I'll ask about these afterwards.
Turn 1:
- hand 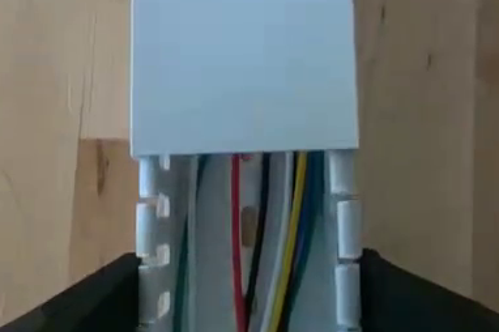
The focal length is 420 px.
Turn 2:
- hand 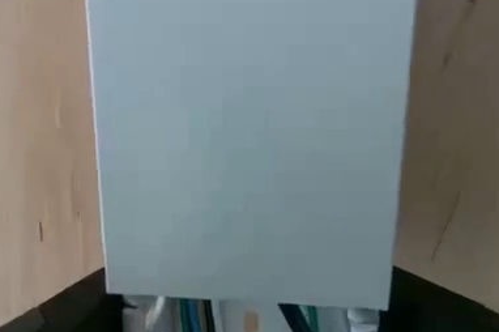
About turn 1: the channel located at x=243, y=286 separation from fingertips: 1.1 centimeters.
